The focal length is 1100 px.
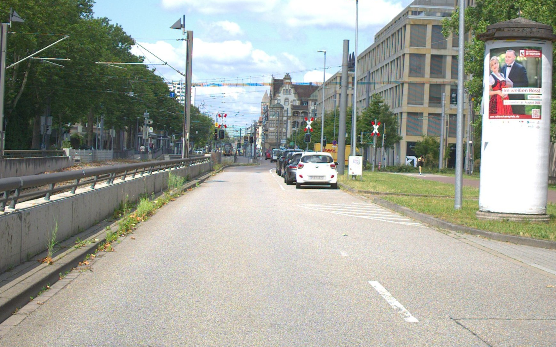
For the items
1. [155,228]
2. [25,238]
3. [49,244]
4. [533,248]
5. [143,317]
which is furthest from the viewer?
[155,228]

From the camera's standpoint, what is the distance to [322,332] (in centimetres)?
964

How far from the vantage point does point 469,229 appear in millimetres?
21455

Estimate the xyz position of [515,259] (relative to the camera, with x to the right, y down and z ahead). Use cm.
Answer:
(363, 131, 1688)

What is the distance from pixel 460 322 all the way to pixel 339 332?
4.40ft

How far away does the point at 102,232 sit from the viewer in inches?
743

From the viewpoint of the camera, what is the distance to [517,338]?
950 cm

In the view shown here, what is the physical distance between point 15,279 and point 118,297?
114cm

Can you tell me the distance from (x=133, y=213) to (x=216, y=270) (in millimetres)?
9030

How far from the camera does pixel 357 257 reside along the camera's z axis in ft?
54.1

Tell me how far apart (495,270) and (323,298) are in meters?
4.24

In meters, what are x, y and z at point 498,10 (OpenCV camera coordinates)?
(14.12, -10.43, 70.46)

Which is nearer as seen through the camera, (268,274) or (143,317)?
(143,317)

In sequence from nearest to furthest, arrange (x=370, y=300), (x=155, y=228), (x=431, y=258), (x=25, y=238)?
(x=370, y=300)
(x=25, y=238)
(x=431, y=258)
(x=155, y=228)

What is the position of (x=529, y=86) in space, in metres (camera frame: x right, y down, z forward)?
(5.08, -1.75, 22.18)

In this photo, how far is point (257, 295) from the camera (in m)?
11.9

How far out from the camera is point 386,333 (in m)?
9.56

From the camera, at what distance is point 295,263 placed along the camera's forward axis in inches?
612

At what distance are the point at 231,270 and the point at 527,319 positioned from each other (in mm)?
4885

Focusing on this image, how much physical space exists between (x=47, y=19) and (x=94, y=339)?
73163 mm

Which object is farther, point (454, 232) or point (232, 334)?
point (454, 232)

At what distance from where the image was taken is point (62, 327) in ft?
31.8

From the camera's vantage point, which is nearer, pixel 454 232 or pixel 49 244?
pixel 49 244
